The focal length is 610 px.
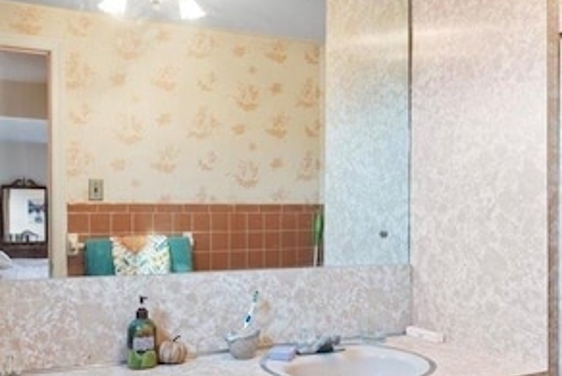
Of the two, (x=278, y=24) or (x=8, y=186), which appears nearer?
(x=8, y=186)

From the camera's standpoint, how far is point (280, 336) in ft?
6.01

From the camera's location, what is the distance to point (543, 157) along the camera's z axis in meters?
1.54

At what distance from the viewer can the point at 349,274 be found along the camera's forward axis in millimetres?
1939

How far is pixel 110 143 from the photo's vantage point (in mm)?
1719

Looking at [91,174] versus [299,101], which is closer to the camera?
[91,174]

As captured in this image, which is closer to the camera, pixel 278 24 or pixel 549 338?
pixel 549 338

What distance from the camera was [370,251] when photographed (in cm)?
203

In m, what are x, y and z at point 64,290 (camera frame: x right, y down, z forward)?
(-0.56, 0.27, 1.58)

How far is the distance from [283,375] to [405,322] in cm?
63

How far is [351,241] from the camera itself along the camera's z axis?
2005 millimetres

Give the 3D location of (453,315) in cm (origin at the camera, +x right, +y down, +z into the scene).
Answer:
(52, 39, 182)

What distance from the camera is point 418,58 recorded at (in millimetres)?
2021

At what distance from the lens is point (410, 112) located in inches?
80.7

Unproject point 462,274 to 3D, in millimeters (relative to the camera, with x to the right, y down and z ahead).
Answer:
(540, 260, 1790)

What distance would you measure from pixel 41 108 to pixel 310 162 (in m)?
0.82

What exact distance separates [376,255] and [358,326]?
25 cm

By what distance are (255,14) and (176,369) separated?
110 cm

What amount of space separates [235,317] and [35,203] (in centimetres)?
64

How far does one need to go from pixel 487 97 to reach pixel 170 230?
979 mm

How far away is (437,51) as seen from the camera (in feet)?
6.35
